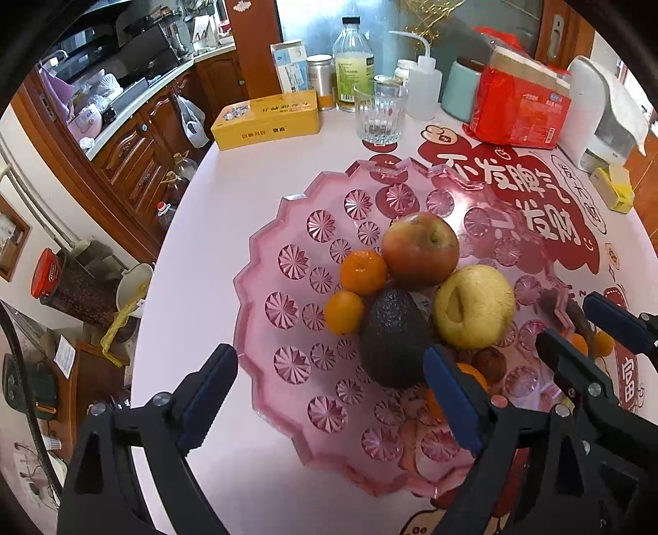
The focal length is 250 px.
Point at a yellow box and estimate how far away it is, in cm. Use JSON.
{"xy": [267, 119], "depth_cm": 34.0}
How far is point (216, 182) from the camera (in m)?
0.34
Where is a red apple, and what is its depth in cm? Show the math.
Position in the image: (420, 249)
Edge pixels: (409, 215), (433, 286)
Size in the image = sqrt((433 - 409)^2 + (286 - 215)^2) = 75 px
Physical size: about 6.1 cm
Distance = focal length * physical size / size in the image = 250 * 6.1 / 75 = 20.3 cm
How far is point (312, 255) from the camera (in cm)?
22.0
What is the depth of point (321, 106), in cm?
40.8
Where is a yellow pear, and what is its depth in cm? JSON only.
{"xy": [473, 311], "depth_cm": 15.5}
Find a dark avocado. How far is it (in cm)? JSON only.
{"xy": [393, 338], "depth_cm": 16.1}
